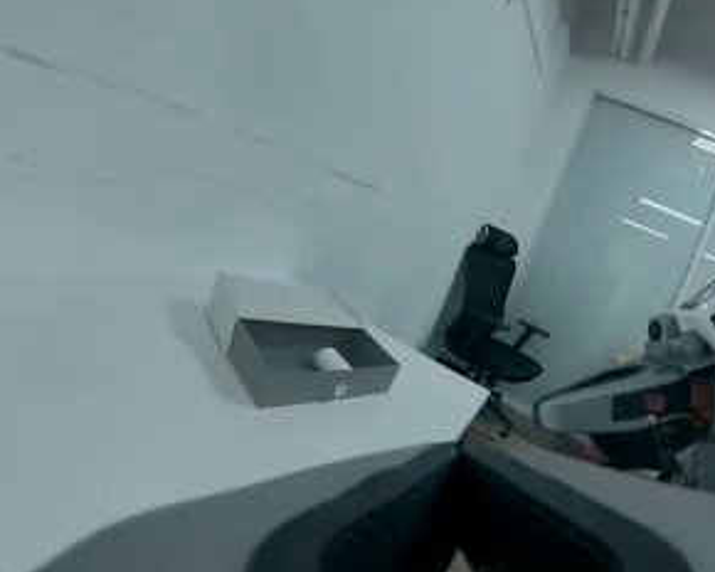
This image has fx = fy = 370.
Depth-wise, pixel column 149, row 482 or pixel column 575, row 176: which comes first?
Pixel column 149, row 482
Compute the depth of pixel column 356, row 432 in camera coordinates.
48.3 cm
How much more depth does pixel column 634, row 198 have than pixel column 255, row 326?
117.9 cm
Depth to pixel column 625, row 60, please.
163.4 cm
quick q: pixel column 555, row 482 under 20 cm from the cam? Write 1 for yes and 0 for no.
1
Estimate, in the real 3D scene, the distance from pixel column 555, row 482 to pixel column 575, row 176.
233.8 cm
